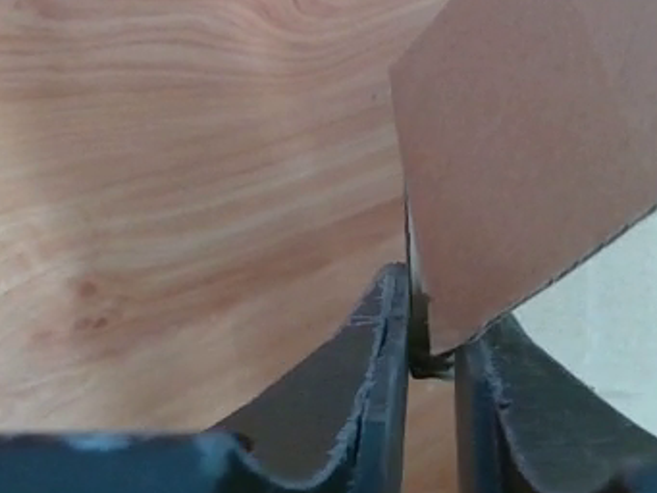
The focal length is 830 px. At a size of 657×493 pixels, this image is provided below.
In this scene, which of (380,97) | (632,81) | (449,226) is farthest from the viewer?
(380,97)

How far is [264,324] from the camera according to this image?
11.51 inches

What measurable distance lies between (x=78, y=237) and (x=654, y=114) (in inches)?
8.41

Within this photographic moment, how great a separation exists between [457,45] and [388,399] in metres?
0.068

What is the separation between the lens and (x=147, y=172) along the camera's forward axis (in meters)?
0.287

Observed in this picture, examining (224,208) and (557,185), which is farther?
(224,208)

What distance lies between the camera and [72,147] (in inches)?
11.09

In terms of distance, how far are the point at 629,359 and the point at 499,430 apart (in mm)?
162

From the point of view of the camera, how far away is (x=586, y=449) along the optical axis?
7.4 cm

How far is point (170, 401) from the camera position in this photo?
28.0cm

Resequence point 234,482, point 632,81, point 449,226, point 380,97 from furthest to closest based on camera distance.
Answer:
point 380,97
point 449,226
point 632,81
point 234,482

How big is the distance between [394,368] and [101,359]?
188mm

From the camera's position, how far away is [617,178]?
0.348ft

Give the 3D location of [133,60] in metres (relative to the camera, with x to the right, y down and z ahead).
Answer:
(-0.065, -0.064, 0.291)

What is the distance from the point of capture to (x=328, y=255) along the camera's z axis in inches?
11.90

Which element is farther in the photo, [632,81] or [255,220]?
[255,220]

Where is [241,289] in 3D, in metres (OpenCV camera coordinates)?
(-0.028, 0.014, 0.291)

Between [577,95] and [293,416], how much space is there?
2.43 inches

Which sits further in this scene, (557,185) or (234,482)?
(557,185)

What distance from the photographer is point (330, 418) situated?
85mm

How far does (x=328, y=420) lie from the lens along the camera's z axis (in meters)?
0.085

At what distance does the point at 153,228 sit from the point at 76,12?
0.077 meters

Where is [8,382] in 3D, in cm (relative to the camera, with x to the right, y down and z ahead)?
(-9.5, 4.0, 26.7)
